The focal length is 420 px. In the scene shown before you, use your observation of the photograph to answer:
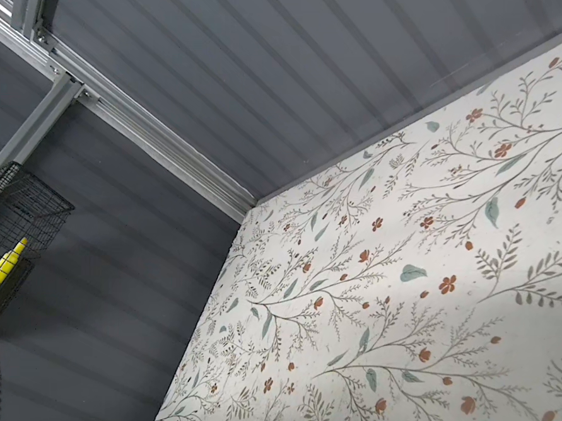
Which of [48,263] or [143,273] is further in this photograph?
[143,273]

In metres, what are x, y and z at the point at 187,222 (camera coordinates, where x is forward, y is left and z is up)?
(0.842, 0.181, -0.027)

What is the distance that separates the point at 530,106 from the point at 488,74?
114mm

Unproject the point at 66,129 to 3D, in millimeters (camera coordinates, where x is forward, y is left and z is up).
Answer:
(764, 364, 124)

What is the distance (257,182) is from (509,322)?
2.072 ft

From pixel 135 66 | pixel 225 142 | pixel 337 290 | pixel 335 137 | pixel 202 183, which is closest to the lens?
pixel 337 290

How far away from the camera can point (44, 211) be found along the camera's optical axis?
68.8 cm

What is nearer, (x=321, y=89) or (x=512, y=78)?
(x=512, y=78)

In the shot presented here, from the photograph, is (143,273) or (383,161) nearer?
(383,161)

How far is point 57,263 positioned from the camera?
696mm

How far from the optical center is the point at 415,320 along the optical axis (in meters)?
0.353

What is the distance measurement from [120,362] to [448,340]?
575mm

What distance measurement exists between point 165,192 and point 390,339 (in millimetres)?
583

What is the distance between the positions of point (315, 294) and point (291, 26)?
1.053ft

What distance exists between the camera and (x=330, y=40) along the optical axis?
0.563m

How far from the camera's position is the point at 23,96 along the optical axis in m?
0.736

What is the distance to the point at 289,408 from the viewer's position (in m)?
0.416

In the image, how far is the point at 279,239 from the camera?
2.199 ft

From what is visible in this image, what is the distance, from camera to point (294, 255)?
595 mm

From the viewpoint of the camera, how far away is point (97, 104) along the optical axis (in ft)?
2.607

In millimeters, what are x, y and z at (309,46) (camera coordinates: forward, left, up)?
(581, -38, 197)

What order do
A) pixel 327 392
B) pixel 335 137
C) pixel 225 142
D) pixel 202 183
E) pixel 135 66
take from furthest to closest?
1. pixel 202 183
2. pixel 225 142
3. pixel 135 66
4. pixel 335 137
5. pixel 327 392

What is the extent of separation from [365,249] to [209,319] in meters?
0.352
